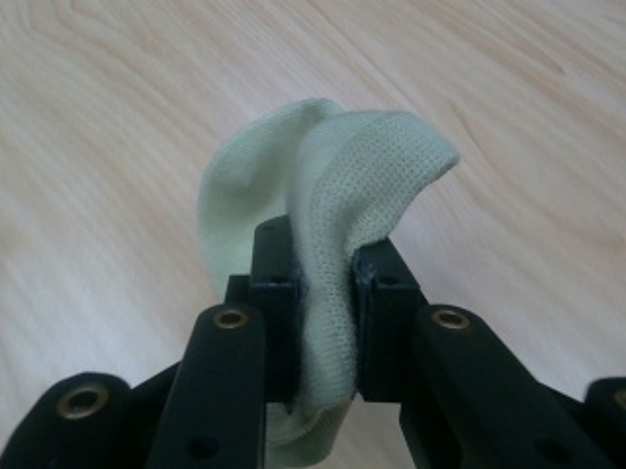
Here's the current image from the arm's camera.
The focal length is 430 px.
### What's the distance to pixel x=143, y=268 from the camera position? Report lengths in m.
~0.181 metres

### how far away is pixel x=527, y=339 from pixel x=437, y=215
Report lengths in m.
~0.062 metres

### Pixel x=89, y=139 and pixel x=497, y=339: which is further from the camera?
pixel x=89, y=139

### What's the depth to pixel x=87, y=401? Report lengths in m.
~0.058 metres

